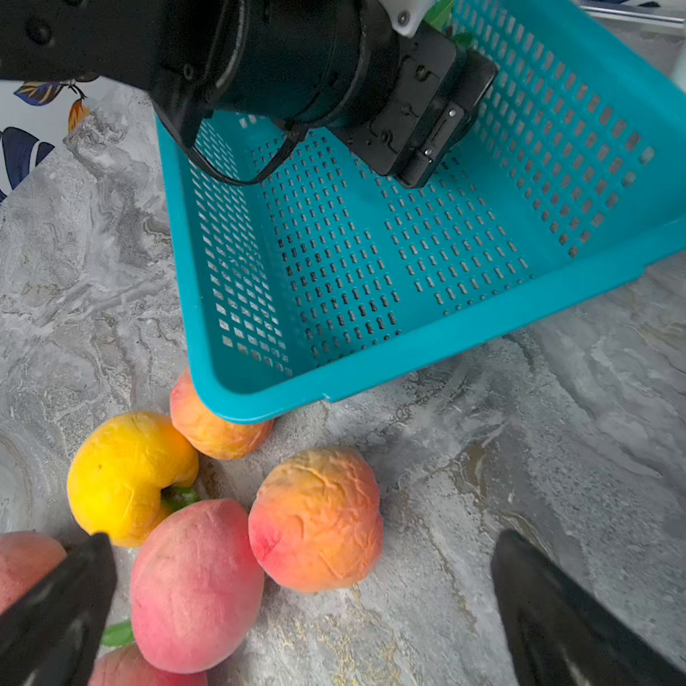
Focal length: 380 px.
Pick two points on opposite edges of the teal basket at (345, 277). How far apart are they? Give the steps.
Actual size ≈ 25.9 cm
Edge pixels: (180, 294), (674, 86)
Size in the image = √((674 − 180)² + (294 − 86)²) = 536 px
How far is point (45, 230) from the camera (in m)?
0.461
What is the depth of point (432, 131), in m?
0.223
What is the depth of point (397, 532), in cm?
23.5
